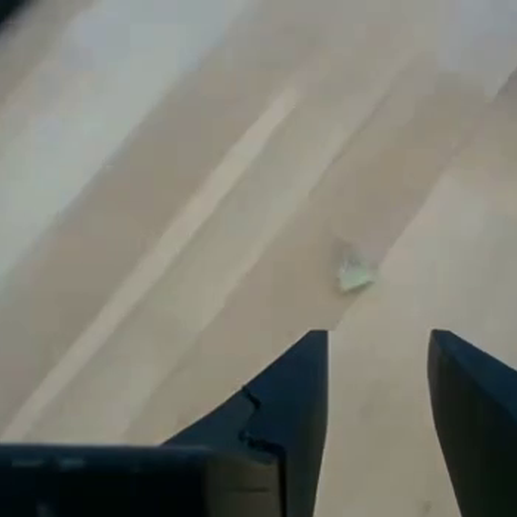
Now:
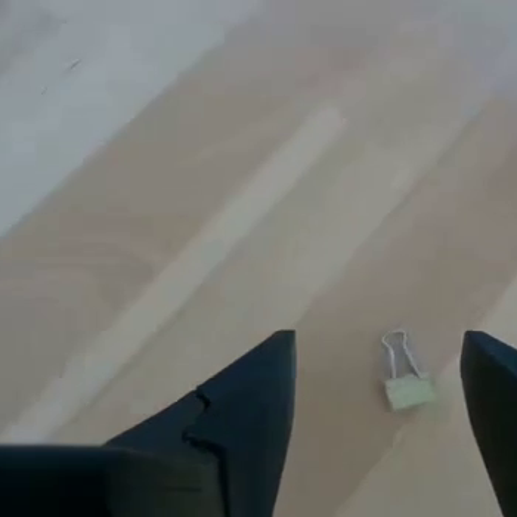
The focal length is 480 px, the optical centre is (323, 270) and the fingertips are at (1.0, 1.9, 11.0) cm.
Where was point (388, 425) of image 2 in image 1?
[338, 307]
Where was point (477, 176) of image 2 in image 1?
[396, 127]
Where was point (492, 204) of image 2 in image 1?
[408, 146]
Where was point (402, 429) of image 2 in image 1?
[349, 309]
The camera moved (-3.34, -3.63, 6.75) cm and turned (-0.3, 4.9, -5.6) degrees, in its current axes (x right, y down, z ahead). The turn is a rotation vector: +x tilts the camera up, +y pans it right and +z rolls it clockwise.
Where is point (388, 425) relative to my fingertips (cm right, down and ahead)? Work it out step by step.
Same point in image 1: (338, 307)
Lens distortion: small
Corrected for the turn = (338, 307) rotated by (0.3, -4.9, 5.6) degrees = (293, 304)
Disparity in y = 304 - 425 = -121 px
Pixels from centre = 304 - 270 = 34 px
Depth = (focal length · move down - pixels from centre · move ahead) / disparity = (480 · (-3.63) - 34 · 6.75) / (-121) = (-1742.4 - 229.5) / (-121) = -1971.9 / (-121) = 16.3 cm
Right of the camera = (x - centre x) · depth / focal length = (388 - 323) · 16.3 / 480 = 2.2 cm
Down from the camera = (y - centre y) · depth / focal length = (425 - 270) · 16.3 / 480 = 5.3 cm
Offset = (right, down, depth) - fingertips = (2.2, 5.3, 16.3) - (1.0, 1.9, 11.0) = (1.2, 3.4, 5.3) cm
Between the fingers? no
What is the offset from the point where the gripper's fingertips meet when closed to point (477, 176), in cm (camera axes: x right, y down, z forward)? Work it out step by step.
Same point in image 1: (396, 127)
Lens distortion: small
Corrected for the turn = (396, 127) rotated by (0.3, -4.9, 5.6) degrees = (368, 132)
Disparity in x = 368 - 477 = -109 px
Pixels from centre = 368 - 323 = 45 px
Depth = (focal length · move right - pixels from centre · move ahead) / disparity = (480 · (-3.34) - 45 · 6.75) / (-109) = (-1603.2 - 303.75) / (-109) = -1906.95 / (-109) = 17.5 cm
Right of the camera = (x - centre x) · depth / focal length = (477 - 323) · 17.5 / 480 = 5.6 cm
Down from the camera = (y - centre y) · depth / focal length = (176 - 270) · 17.5 / 480 = -3.4 cm
Offset = (right, down, depth) - fingertips = (5.6, -3.4, 17.5) - (1.0, 1.9, 11.0) = (4.6, -5.3, 6.5) cm
Between the fingers? no
